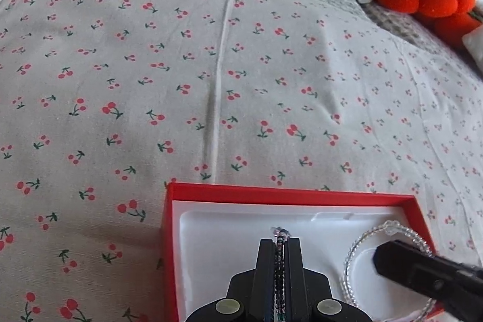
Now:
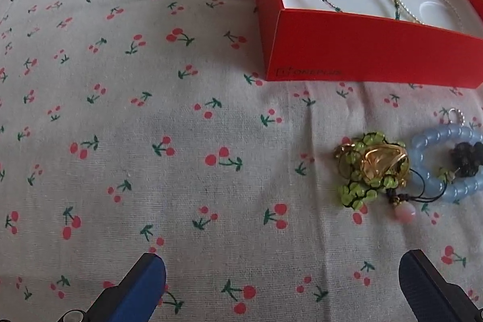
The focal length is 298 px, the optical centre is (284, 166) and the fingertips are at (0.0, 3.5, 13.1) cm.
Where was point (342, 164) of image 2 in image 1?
out of view
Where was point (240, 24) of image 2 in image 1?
[141, 292]
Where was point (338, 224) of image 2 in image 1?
out of view
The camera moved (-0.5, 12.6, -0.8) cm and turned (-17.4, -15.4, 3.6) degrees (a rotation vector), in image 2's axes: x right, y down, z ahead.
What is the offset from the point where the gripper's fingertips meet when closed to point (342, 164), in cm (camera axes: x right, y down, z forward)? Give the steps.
In image 1: out of view, so can't triangulate
Depth by eye: about 16.2 cm
Right of the camera = (x - centre x) * depth / focal length = (342 - 284) * 16.2 / 298 = 3.2 cm
Down from the camera = (y - centre y) * depth / focal length = (164 - 166) * 16.2 / 298 = -0.1 cm
Offset = (right, down, depth) - fingertips = (3.2, -0.1, 16.2) - (0.0, 3.5, 13.1) = (3.2, -3.6, 3.1) cm
Between the fingers? no
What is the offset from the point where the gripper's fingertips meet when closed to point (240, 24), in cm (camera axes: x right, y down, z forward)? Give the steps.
In image 1: (141, 292)
Lens distortion: too large to triangulate
Depth by eye: about 18.5 cm
Right of the camera: about -3.0 cm
Down from the camera: about -9.6 cm
Offset = (right, down, depth) - fingertips = (-3.0, -9.6, 18.5) - (0.0, 3.5, 13.1) = (-3.0, -13.1, 5.4) cm
Between the fingers? no
